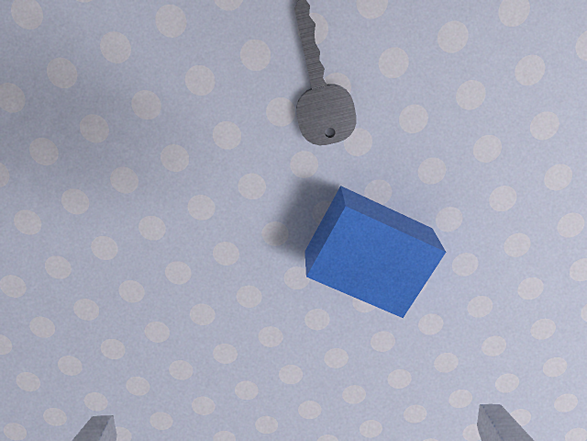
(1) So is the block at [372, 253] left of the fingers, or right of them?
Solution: Looks like right.
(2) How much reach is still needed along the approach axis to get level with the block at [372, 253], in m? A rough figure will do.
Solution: Looks like 0.10 metres.
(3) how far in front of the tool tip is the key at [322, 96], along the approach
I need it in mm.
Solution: Looks like 115 millimetres.
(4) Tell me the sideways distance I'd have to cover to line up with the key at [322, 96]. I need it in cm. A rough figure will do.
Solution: Roughly 1 centimetre to the right.
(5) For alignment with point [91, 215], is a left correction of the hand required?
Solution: Yes
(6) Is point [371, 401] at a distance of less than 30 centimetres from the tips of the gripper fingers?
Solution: Yes
